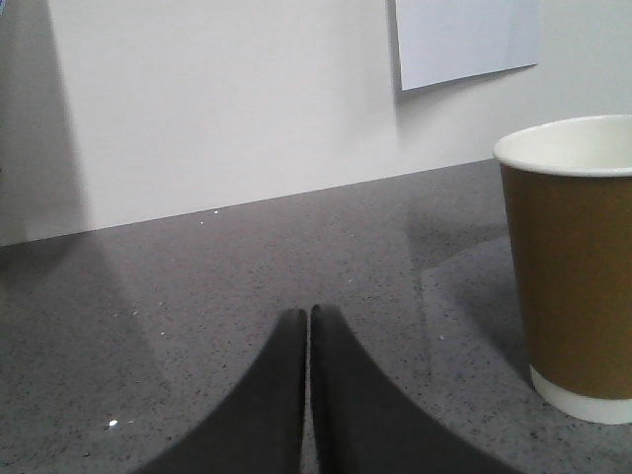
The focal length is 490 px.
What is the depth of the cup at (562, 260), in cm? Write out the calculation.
Physical span ≈ 14.3 cm
Opposite edges: (562, 120), (562, 411)
Span in the image = 411 − 120 = 291 px
Distance = focal length × physical span ÷ span in the image = 490 × 14.3 ÷ 291 = 24.1 cm
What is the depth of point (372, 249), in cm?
42.6
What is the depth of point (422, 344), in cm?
29.2
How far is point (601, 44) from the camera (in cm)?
61.7
